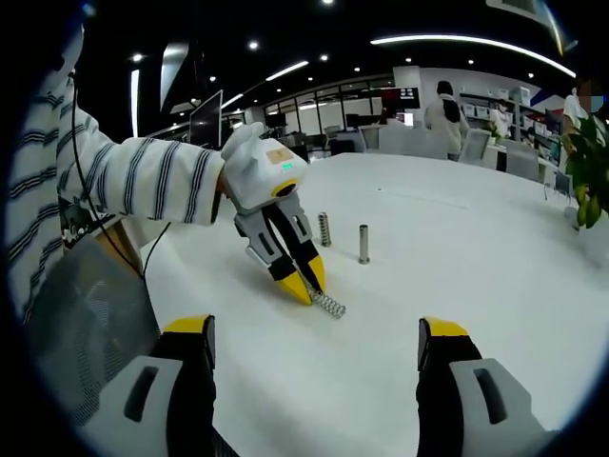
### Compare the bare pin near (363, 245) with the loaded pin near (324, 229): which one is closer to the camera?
bare pin

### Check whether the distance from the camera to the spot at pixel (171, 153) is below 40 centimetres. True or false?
True.

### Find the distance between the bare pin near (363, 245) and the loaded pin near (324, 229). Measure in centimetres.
7.5

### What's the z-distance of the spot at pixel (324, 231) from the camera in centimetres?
32.4

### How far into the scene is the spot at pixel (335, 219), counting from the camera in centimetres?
41.9

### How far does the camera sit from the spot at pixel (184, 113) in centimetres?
436.9

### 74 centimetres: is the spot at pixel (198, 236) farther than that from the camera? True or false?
False.

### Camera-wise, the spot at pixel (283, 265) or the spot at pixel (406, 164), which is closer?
spot at pixel (283, 265)

